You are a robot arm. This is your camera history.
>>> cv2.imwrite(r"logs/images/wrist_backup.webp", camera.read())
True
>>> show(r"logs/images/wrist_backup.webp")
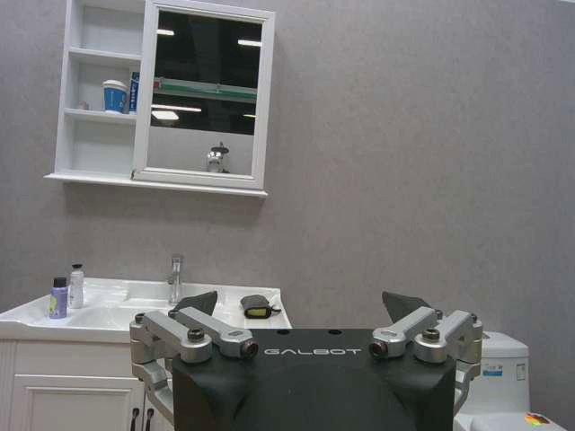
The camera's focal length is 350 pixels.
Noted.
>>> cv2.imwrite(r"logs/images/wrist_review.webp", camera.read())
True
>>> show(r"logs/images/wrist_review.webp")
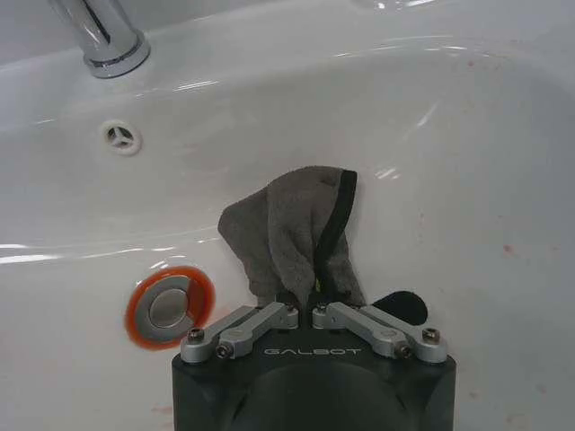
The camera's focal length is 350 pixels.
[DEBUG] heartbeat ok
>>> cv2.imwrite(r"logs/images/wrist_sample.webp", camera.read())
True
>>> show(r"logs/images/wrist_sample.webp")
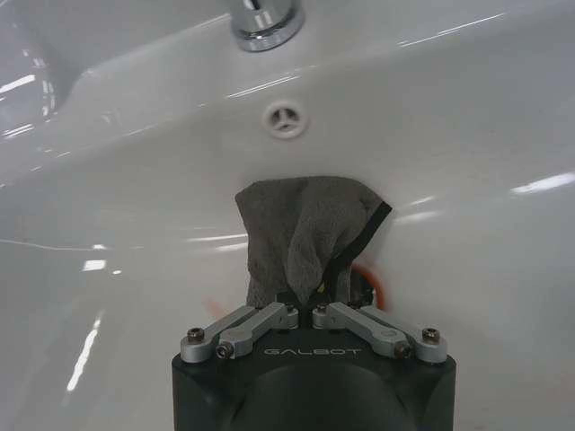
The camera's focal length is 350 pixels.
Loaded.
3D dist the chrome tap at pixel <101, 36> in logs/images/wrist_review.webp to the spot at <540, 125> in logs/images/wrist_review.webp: 1 foot
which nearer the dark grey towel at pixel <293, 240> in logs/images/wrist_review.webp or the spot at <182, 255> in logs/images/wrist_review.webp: the dark grey towel at pixel <293, 240> in logs/images/wrist_review.webp
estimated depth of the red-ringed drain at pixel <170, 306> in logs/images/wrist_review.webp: 1 foot
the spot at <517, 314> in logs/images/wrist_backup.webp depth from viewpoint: 5 feet
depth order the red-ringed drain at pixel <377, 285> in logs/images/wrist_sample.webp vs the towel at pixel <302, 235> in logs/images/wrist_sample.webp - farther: the red-ringed drain
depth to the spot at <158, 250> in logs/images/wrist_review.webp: 1 foot
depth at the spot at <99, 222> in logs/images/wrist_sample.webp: 1 foot
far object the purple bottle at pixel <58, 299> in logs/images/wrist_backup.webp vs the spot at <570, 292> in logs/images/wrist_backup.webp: the spot at <570, 292> in logs/images/wrist_backup.webp
